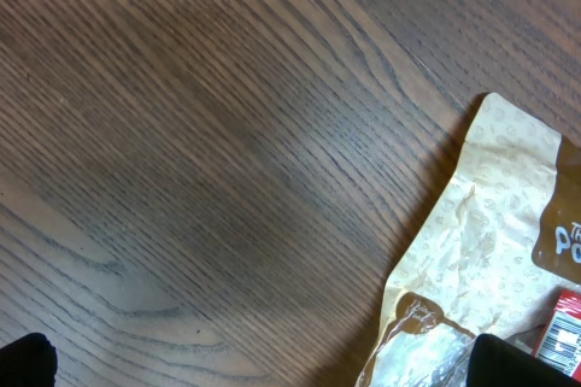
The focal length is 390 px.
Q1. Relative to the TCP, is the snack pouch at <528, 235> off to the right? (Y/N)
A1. Y

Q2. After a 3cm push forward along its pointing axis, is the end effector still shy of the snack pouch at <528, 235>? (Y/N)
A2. Y

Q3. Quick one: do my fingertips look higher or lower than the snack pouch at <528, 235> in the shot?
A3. lower

